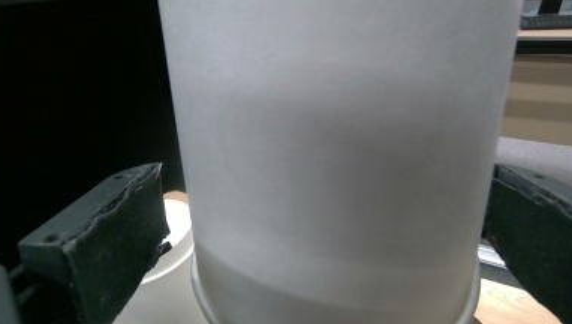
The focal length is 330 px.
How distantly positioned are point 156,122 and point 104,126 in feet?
0.703

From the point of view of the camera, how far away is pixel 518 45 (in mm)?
871

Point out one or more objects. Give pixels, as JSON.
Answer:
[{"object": "top cup", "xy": [339, 149]}]

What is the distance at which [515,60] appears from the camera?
119.4 cm

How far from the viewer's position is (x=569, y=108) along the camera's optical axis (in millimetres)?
1179

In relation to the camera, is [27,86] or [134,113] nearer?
[27,86]

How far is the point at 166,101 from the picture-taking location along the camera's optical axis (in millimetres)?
1389

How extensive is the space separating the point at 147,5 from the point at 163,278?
51.57 inches

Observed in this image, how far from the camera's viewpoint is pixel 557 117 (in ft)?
3.967

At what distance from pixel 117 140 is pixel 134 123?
89mm

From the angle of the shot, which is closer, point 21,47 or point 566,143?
point 21,47

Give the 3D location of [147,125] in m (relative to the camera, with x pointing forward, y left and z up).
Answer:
(1.340, 0.565, 0.150)

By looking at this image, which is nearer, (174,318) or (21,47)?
(174,318)

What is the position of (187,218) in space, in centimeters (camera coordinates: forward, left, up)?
(19.7, 5.8, -3.4)

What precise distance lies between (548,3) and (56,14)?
1888 millimetres

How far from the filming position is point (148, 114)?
1.337m

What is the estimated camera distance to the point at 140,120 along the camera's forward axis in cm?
131.2

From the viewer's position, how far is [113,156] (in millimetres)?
1252
